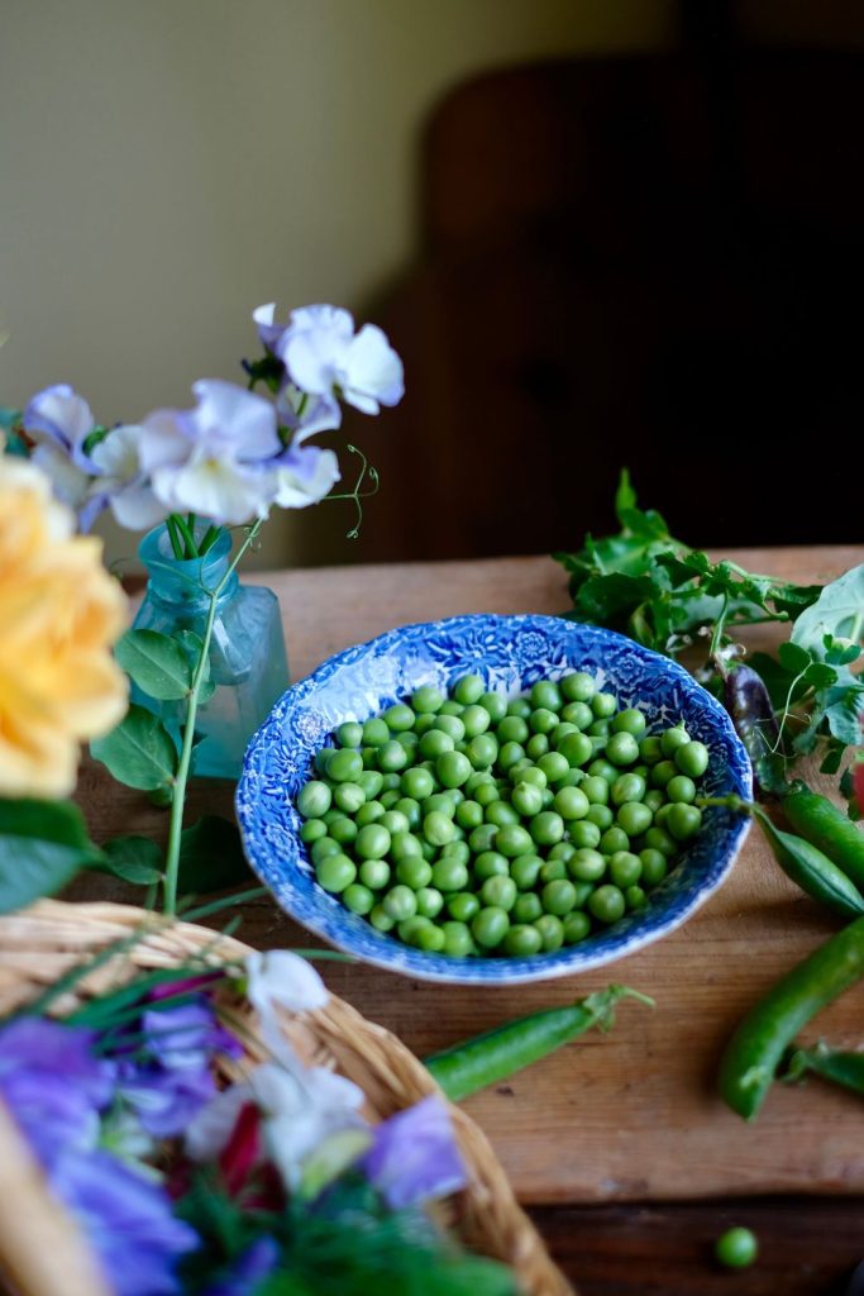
- pixel x=490, y=1092 camera range: 49.4 cm
- camera depth of the blue and white ceramic bowl @ x=509, y=673: 59.1 cm
- the blue glass vase @ x=228, y=648/the green pea pod @ x=521, y=1042 closer to camera: the green pea pod
- estimated 3D distance, the bowl of peas @ x=493, y=797 to the green pea pod @ x=521, y=1042: 8.1 cm
- the bowl of peas @ x=493, y=797 distance to camera: 53.7 cm
- Distance (the blue and white ceramic bowl @ x=509, y=673, the blue glass vase @ x=228, y=648): 9.7 cm
